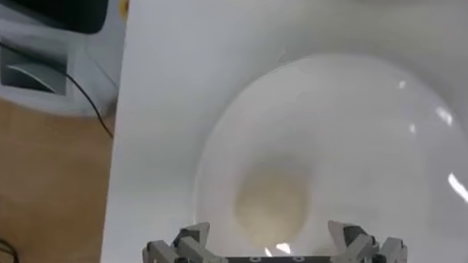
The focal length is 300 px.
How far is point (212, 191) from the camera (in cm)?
32.0
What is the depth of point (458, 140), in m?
0.327
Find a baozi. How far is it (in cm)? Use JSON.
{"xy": [272, 205], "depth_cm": 32.7}
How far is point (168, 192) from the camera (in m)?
0.323
